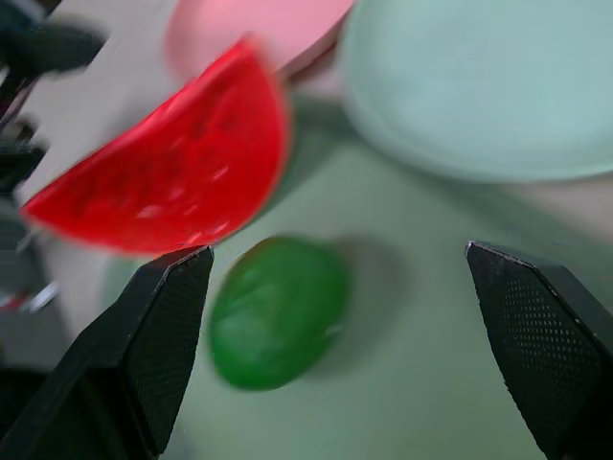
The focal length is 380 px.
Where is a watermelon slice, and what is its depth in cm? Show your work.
Pixel: (184, 177)
Edge pixels: (137, 125), (221, 238)
Apparent size = sqrt((221 - 137)**2 + (238 - 125)**2) = 141 px
Physical size ~ 7.9 cm
Distance = focal length * physical size / apparent size = 380 * 7.9 / 141 = 21.3 cm
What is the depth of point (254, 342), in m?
0.14
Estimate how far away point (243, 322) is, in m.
0.15
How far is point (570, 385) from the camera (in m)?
0.06
